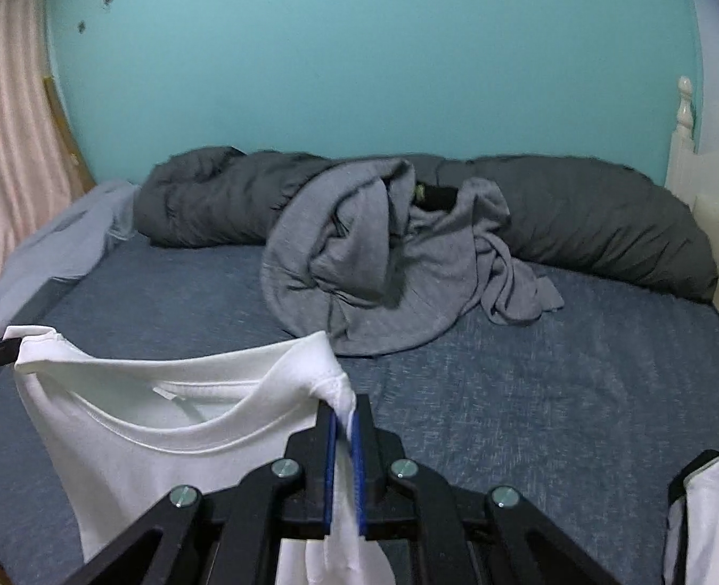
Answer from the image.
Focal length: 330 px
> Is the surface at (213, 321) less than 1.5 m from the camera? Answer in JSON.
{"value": true}
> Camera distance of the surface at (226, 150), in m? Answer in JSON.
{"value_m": 1.023}
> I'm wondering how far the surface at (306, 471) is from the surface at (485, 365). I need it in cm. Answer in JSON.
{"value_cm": 49.4}
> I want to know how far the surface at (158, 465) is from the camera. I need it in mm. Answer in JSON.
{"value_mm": 121}
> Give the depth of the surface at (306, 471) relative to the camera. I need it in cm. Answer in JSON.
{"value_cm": 7.3}
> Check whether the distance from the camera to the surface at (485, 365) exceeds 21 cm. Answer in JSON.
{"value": true}
